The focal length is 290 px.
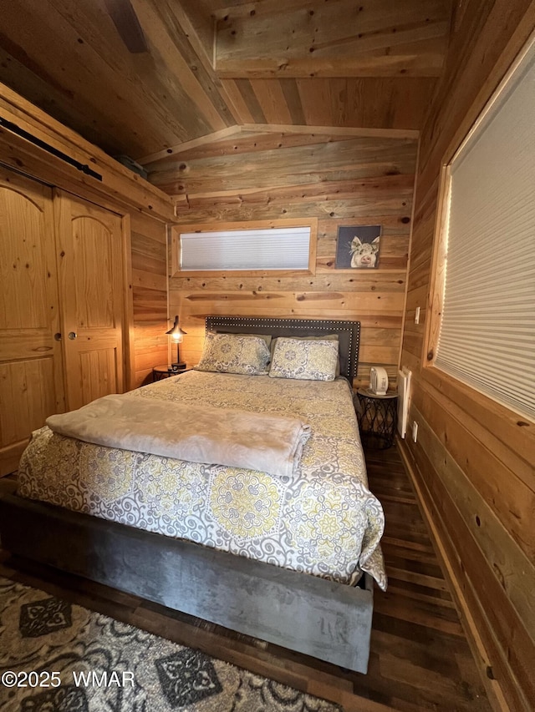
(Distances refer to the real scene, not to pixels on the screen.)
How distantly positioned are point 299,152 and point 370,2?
43.9 inches

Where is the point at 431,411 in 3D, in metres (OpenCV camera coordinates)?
(1.00, 0.34, 1.73)

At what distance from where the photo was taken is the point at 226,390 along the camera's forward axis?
6.88 ft

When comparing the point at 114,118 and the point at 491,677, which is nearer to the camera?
the point at 491,677

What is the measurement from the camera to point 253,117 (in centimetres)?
271

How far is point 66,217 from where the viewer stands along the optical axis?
2240 mm

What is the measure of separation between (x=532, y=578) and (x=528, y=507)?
7.0 inches

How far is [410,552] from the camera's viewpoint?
1447 millimetres

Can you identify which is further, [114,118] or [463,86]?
[114,118]

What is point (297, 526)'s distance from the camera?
95 cm

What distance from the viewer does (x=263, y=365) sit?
269 cm

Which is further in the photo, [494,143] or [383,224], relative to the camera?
[383,224]

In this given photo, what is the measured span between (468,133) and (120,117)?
2.68m

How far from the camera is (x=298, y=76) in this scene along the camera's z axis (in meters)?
2.06

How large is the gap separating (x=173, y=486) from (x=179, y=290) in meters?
2.71

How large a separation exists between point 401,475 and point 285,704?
5.27 feet

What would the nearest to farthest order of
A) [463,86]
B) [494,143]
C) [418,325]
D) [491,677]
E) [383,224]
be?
[491,677] < [494,143] < [463,86] < [418,325] < [383,224]

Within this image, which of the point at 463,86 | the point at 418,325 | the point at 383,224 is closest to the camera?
the point at 463,86

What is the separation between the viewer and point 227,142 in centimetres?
297

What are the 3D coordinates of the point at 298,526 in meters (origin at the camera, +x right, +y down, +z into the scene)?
(0.10, 0.57, 0.95)

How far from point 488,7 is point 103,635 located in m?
3.02

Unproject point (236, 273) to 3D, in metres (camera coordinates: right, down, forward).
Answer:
(-0.33, -0.91, 3.13)

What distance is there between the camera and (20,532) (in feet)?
4.05
